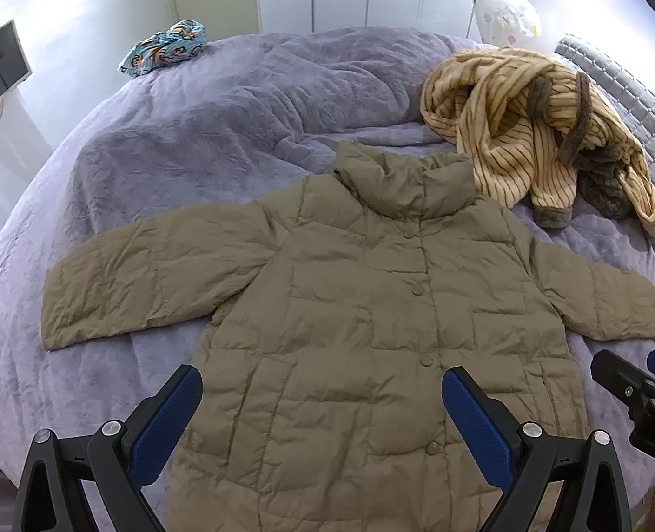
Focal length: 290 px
Weighing point (106, 154) against the purple blanket near (224, 121) for camera distance, the nearer is point (106, 154).
Weighing point (130, 209) against point (322, 80) for camera distance, the nearer is point (130, 209).
Weighing point (208, 400) against point (207, 293) for camera distance, the nearer is point (208, 400).
